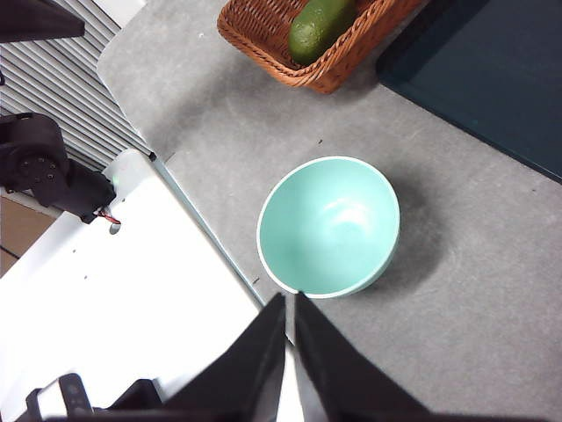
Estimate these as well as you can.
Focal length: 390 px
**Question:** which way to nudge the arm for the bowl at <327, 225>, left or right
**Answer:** right

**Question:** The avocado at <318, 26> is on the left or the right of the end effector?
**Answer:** right

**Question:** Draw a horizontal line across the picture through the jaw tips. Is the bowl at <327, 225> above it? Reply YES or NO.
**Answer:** YES

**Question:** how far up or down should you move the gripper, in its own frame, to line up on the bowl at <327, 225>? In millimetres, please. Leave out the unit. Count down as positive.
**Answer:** 76

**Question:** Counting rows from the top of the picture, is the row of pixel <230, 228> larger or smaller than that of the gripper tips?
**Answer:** smaller

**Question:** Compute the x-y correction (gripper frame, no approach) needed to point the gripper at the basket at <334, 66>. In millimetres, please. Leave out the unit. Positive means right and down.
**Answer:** (43, -63)

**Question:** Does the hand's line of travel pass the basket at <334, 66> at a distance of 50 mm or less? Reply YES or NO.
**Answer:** NO

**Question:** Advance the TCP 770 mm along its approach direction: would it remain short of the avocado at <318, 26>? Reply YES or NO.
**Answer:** NO

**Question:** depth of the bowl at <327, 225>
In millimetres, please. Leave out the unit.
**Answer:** 370

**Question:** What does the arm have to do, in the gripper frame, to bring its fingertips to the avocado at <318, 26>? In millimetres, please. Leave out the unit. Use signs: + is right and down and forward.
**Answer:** (30, -99, 330)

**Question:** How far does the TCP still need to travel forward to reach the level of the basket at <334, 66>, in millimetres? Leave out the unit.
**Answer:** 296

